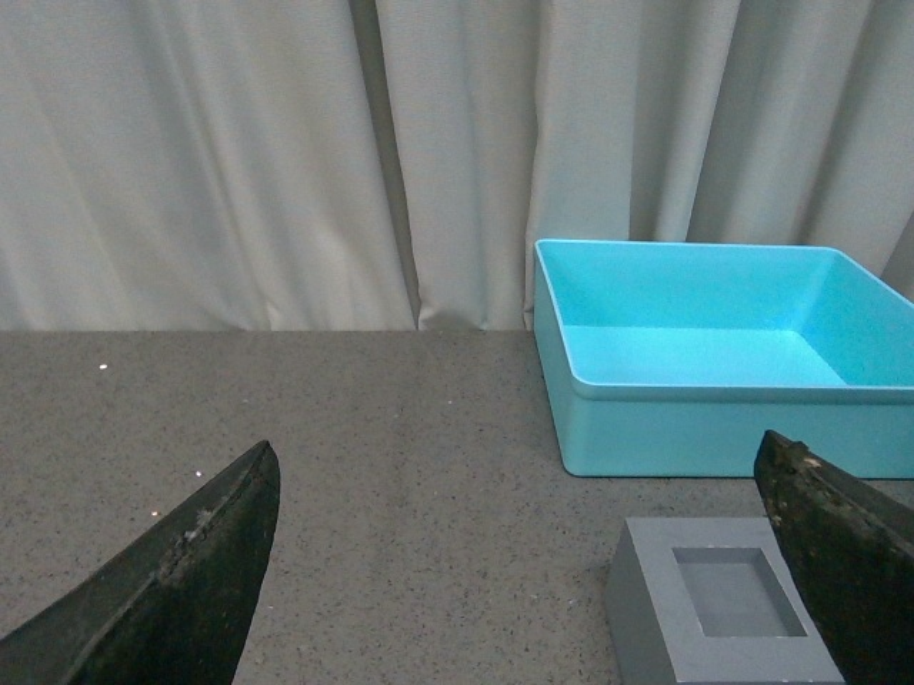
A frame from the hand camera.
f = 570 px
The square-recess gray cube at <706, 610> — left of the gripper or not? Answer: nope
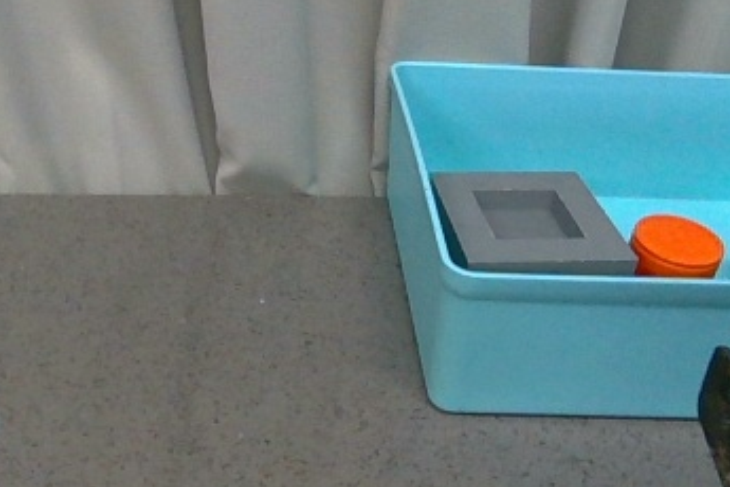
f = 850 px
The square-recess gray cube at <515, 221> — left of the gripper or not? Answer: nope
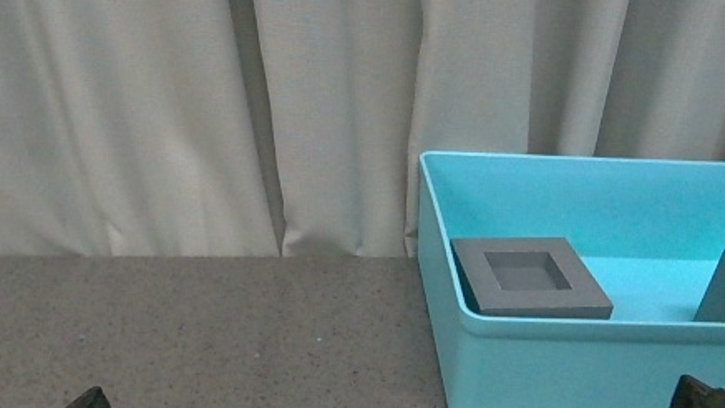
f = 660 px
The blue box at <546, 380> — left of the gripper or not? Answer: nope
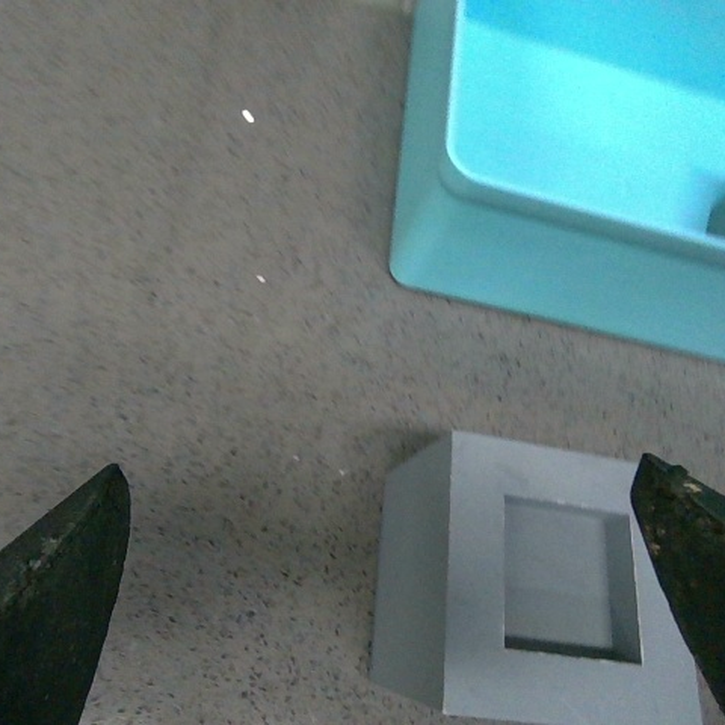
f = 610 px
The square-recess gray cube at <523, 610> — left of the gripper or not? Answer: nope
